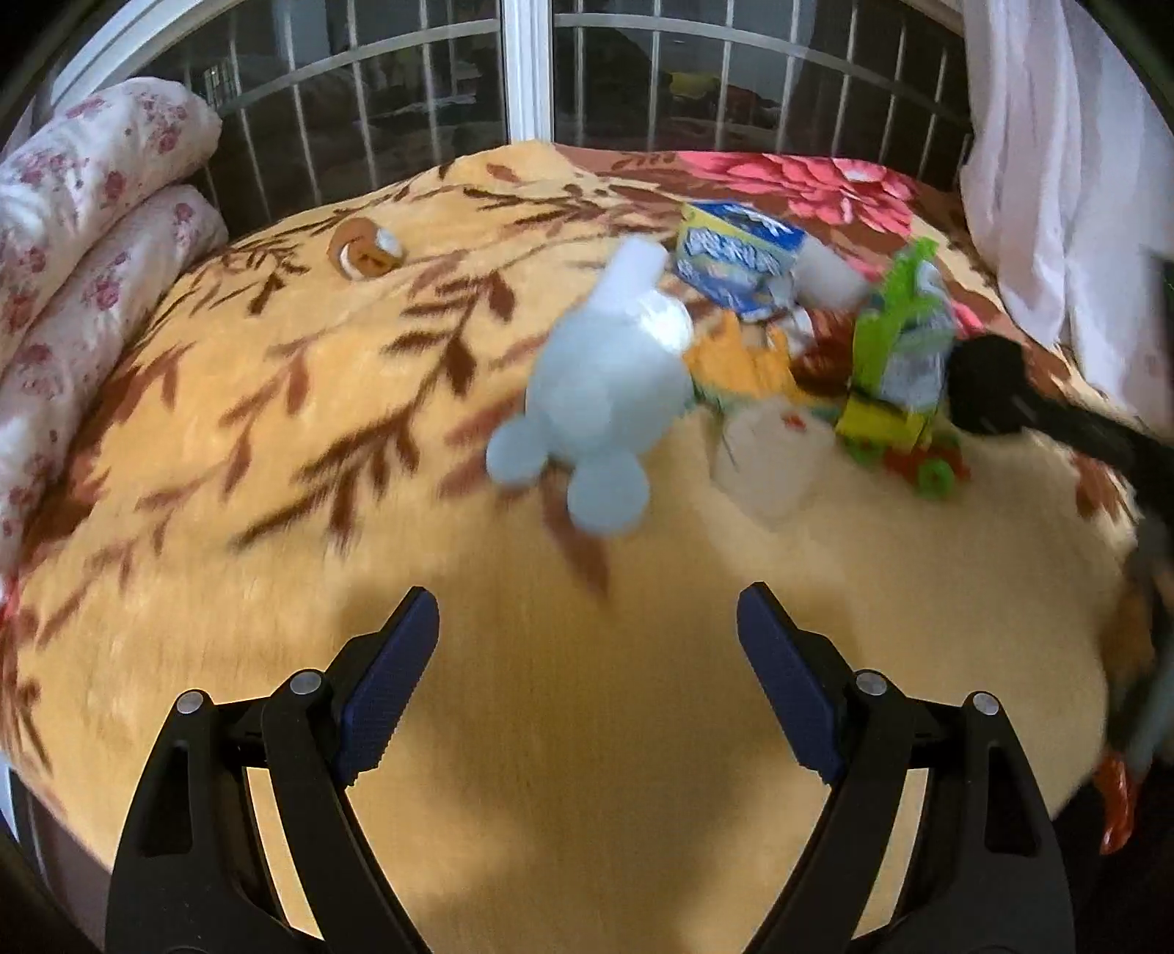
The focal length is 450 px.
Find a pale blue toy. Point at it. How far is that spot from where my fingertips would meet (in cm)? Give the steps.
Where the fingertips would meet: at (589, 595), depth ≈ 13.1 cm
Pale blue toy: at (609, 382), depth ≈ 16.0 cm
Forward = object depth - fingertip depth = 16.0 - 13.1 = 2.9 cm
Right of the fingertips ≈ 0.7 cm
Down from the fingertips ≈ -6.9 cm
Distance = sqrt(forward^2 + right^2 + down^2) = sqrt(2.9^2 + 0.7^2 + (-6.9)^2) = 7.5 cm
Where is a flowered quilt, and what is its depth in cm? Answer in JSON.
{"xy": [588, 776], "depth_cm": 10.0}
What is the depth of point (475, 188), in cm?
39.8
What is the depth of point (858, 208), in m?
0.414
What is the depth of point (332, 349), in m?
0.229
